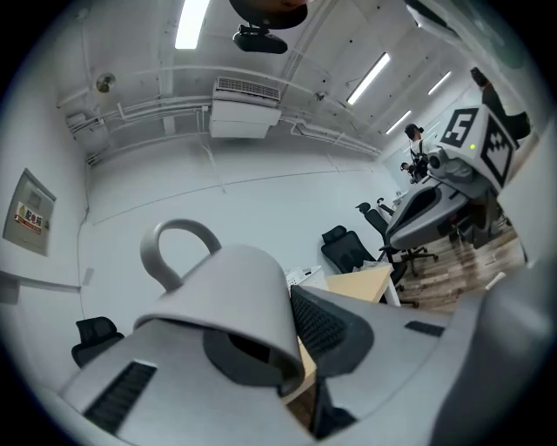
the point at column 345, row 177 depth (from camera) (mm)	2895
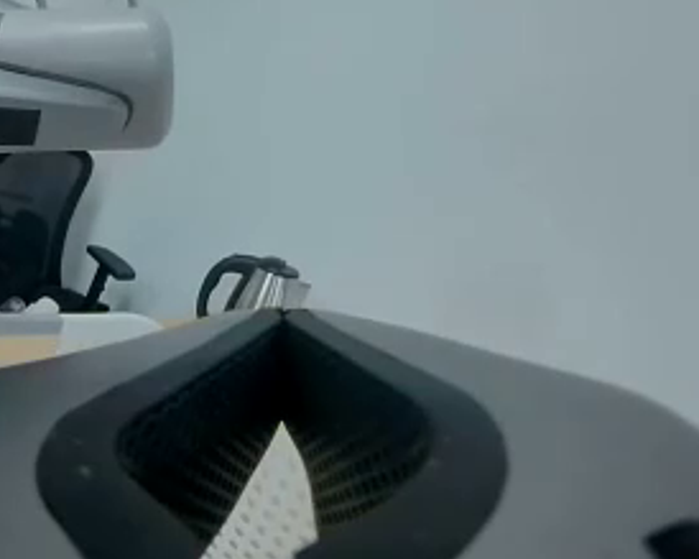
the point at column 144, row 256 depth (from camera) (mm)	1263
